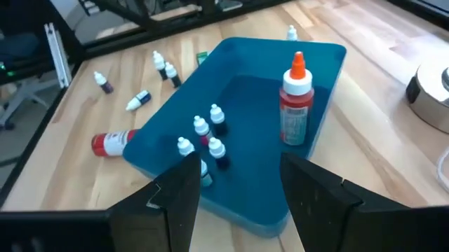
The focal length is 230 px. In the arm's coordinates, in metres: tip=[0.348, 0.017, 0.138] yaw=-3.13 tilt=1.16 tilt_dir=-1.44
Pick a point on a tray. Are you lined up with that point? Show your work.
Tray: at (234, 81)
Spot straight below the gripper: below the picture
Error right in the picture ≈ -0.028 m
Error up in the picture ≈ 0.273 m
Picture right, in the arm's axes = (cos(yaw), sin(yaw)) = (cos(-3.13), sin(-3.13)) = (-1.000, -0.012)
Picture up, in the arm's axes = (-sin(yaw), cos(yaw)) = (0.012, -1.000)
Move = error right × picture right + error up × picture up = -0.028 × (-1.000, -0.012) + 0.273 × (0.012, -1.000) = (0.031, -0.273) m
New position = tip + move = (0.348, 0.017) + (0.031, -0.273) = (0.379, -0.256) m
Length of the move = √(0.031² + (-0.273)²) = 0.275 m
Lined up (within 0.02 m)? 0.275 ≥ 0.02, so no
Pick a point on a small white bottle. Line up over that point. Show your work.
Small white bottle: at (183, 145)
Spot straight below the gripper: below the picture
Error right in the picture ≈ -0.087 m
Error up in the picture ≈ 0.110 m
Picture right, in the arm's axes = (cos(yaw), sin(yaw)) = (cos(-3.13), sin(-3.13)) = (-1.000, -0.012)
Picture up, in the arm's axes = (-sin(yaw), cos(yaw)) = (0.012, -1.000)
Move = error right × picture right + error up × picture up = -0.087 × (-1.000, -0.012) + 0.110 × (0.012, -1.000) = (0.088, -0.109) m
New position = tip + move = (0.348, 0.017) + (0.088, -0.109) = (0.436, -0.092) m
Length of the move = √(0.088² + (-0.109)²) = 0.140 m
Lined up before moving (within 0.02 m)? 0.140 ≥ 0.02, so no
